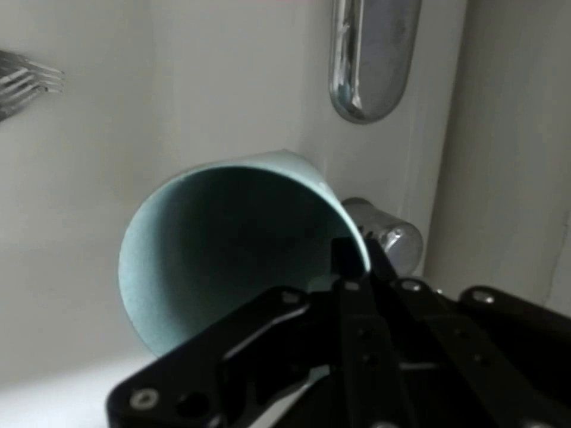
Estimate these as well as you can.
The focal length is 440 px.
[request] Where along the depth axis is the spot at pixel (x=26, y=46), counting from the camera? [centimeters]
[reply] 35.6
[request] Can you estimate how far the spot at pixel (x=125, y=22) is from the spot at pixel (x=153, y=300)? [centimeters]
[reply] 31.5
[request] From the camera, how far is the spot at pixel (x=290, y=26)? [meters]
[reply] 0.257
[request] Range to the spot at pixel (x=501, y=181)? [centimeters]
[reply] 30.8
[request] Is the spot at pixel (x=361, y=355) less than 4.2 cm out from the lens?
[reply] no
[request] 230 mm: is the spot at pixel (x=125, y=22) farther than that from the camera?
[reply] yes
